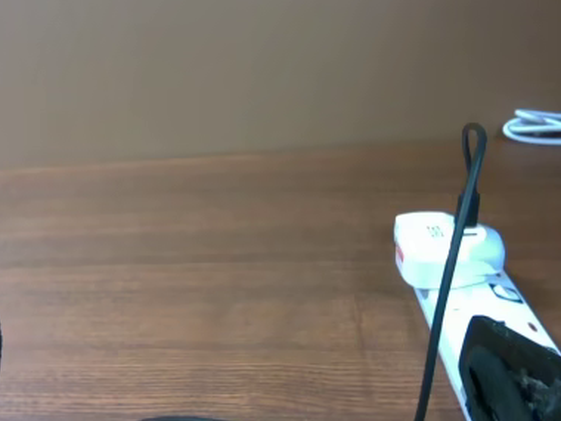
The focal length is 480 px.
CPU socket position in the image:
CPU socket not found
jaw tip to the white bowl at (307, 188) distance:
no white bowl visible
socket (x, y):
(458, 269)
